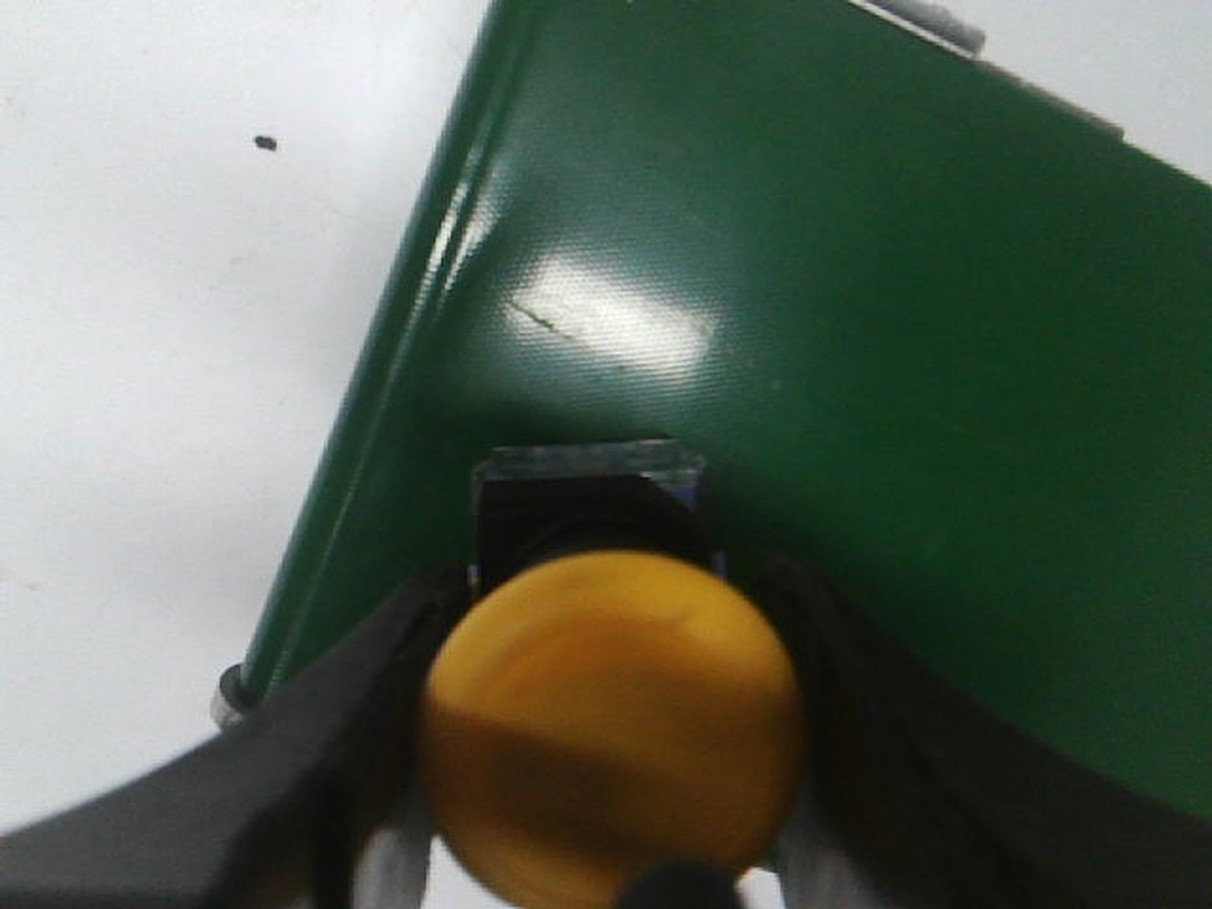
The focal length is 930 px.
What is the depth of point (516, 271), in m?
0.156
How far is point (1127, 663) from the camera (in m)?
0.184
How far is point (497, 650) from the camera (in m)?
0.092
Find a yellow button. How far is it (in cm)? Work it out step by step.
Pixel: (612, 709)
Opposite edges: (422, 773), (795, 678)
Span in the image = sqrt((795 - 422)^2 + (773 - 678)^2) = 385 px
True span ≈ 3.9 cm
Depth = focal length * true span / span in the image = 930 * 3.9 / 385 = 9.4 cm
